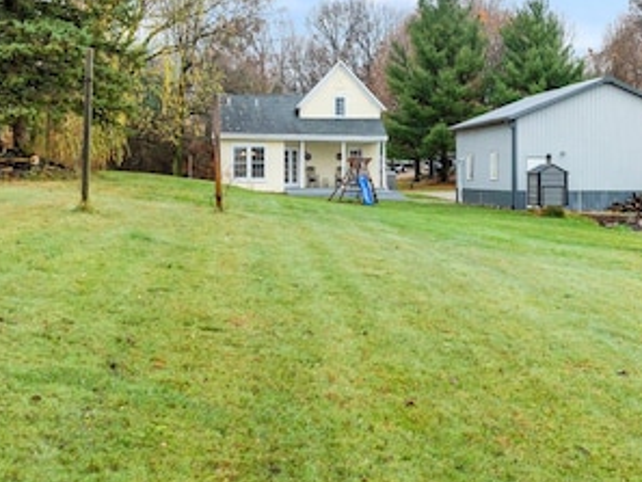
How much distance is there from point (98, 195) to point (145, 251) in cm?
654

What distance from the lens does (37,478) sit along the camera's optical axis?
3091mm

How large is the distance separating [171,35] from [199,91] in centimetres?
223

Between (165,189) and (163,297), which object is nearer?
(163,297)

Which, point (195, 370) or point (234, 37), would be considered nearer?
point (195, 370)

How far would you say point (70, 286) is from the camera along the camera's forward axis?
224 inches

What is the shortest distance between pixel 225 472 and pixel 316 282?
360 centimetres

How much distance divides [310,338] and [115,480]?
6.86ft

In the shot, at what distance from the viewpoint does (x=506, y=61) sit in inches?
1440

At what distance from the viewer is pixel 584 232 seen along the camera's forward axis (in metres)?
15.8

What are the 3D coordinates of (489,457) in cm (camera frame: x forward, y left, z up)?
(347, -84, -106)

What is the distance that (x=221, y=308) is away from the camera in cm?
556

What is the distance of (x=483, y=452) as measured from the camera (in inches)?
138

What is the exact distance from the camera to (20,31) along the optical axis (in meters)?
15.6

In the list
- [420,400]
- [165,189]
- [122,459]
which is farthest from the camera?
[165,189]

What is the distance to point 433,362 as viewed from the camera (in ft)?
15.5

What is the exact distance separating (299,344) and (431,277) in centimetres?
291

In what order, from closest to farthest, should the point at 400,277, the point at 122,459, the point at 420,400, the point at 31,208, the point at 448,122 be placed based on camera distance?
the point at 122,459 → the point at 420,400 → the point at 400,277 → the point at 31,208 → the point at 448,122

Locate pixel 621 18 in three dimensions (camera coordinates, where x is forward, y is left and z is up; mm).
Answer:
(45027, -20695, 15353)

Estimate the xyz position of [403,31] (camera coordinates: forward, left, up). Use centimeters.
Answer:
(5005, -604, 1533)

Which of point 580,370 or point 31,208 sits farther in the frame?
point 31,208

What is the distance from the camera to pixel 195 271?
6.71m

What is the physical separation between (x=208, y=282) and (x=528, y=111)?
718 inches
